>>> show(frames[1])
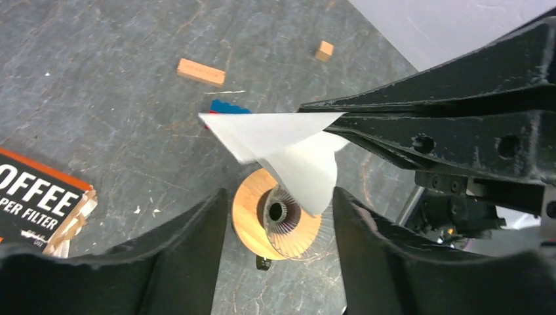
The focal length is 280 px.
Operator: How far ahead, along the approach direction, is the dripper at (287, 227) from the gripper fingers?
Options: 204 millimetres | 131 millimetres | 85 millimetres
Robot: 85 millimetres
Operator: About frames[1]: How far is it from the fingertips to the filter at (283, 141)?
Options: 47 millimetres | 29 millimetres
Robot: 29 millimetres
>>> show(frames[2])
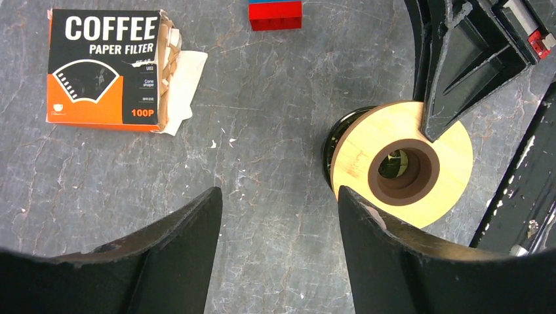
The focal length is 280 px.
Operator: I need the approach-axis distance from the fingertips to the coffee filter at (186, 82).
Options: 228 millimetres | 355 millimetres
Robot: 228 millimetres
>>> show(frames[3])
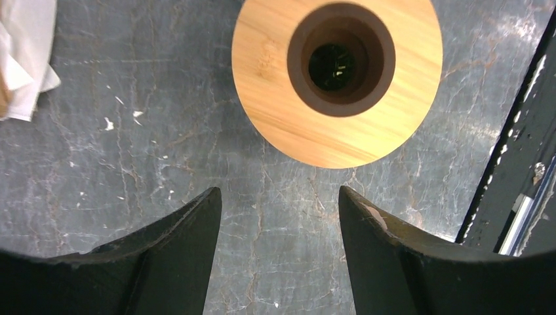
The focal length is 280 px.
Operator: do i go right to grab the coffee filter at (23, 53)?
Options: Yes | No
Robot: No
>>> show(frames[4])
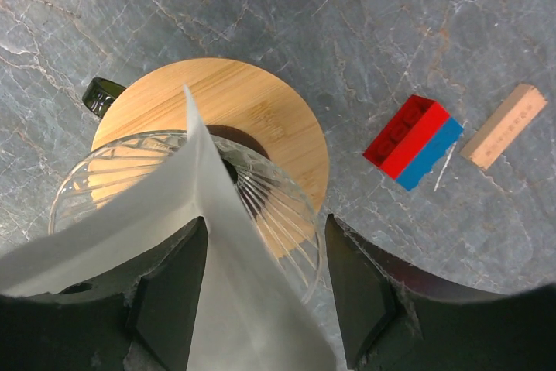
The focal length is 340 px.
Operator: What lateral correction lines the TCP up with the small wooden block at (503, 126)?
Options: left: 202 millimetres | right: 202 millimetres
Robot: right: 202 millimetres
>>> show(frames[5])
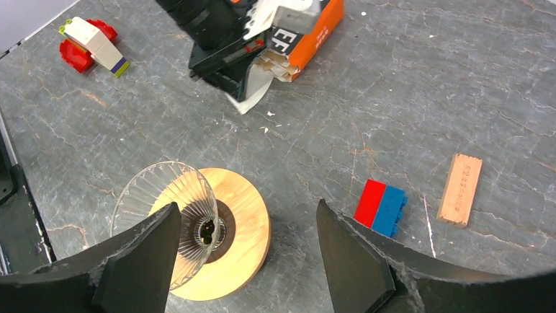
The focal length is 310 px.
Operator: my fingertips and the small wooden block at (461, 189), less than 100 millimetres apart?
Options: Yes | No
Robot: No
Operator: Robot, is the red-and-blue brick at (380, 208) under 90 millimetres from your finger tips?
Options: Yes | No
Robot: No
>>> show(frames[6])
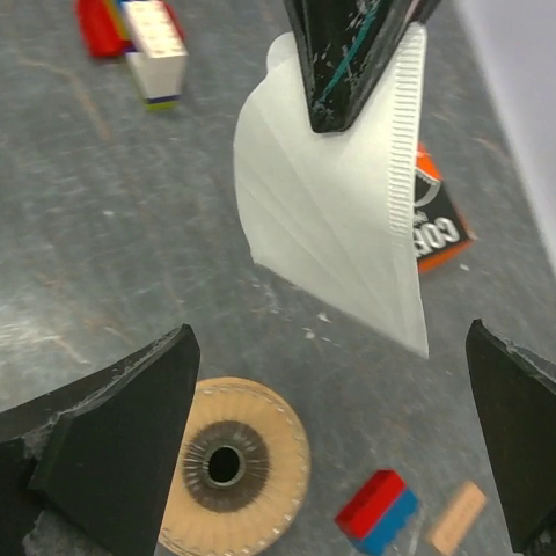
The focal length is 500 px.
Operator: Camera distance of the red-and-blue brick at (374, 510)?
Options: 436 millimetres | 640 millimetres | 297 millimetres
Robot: 436 millimetres
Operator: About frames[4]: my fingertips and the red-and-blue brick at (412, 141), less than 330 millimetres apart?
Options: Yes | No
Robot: Yes
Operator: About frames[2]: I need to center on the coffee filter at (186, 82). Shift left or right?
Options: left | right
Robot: left
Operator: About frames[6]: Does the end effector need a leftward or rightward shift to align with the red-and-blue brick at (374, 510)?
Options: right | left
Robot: right
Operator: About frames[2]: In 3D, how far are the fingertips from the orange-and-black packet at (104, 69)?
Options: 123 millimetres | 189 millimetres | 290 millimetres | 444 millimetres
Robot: 290 millimetres
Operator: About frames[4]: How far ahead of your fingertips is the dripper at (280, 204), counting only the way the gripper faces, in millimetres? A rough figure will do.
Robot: 20 millimetres
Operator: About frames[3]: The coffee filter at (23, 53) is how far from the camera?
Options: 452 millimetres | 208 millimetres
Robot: 208 millimetres
